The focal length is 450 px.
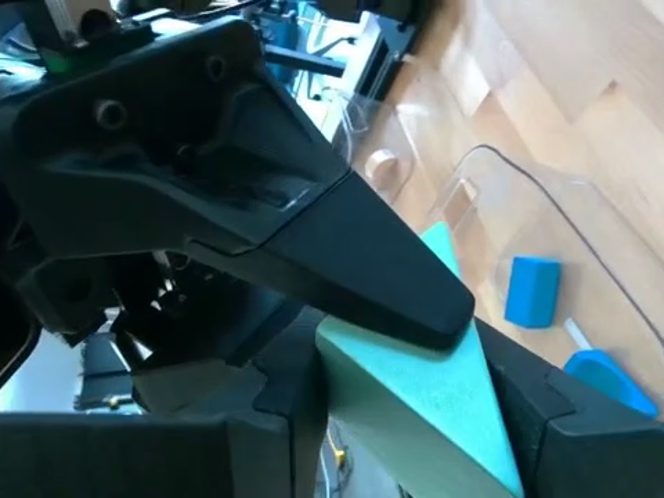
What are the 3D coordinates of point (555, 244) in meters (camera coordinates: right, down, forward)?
(0.207, -0.004, 0.406)

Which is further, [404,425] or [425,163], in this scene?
[425,163]

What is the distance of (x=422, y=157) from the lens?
62.6 centimetres

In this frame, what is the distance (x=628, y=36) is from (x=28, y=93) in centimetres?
42.3

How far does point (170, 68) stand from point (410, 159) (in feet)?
1.947

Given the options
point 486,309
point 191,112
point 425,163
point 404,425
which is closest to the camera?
point 404,425

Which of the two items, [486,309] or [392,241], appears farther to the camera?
[486,309]

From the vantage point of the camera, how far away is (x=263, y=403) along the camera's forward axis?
62mm

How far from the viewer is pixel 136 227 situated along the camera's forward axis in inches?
3.31

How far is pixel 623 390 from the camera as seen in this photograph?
0.320m

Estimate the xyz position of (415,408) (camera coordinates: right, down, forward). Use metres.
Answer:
(0.013, 0.024, 0.067)

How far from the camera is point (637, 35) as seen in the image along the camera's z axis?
34.4cm

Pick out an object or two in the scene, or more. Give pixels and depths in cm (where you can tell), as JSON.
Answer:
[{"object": "clear plastic tray", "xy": [620, 270]}, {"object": "pale mint-teal rectangular block", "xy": [419, 381], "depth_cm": 7.0}]

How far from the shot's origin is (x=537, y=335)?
418mm

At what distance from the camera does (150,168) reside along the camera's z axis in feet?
0.276

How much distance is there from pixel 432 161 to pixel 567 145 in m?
0.220

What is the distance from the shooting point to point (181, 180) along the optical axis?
83mm

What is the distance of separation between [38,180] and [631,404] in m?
0.376
